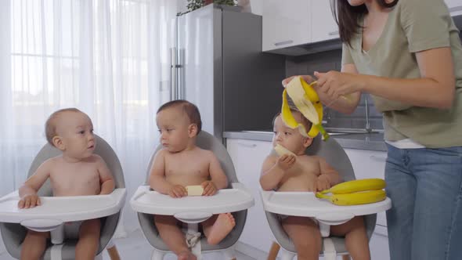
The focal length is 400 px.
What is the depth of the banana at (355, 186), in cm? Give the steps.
Opposite edges: (318, 192), (385, 184)
Actual size ≈ 21.0 cm
Size in the image = √((385 − 318)² + (192 − 184)²) = 67 px
Distance = focal length × actual size / size in the image = 400 × 21.0 / 67 = 125.4 cm
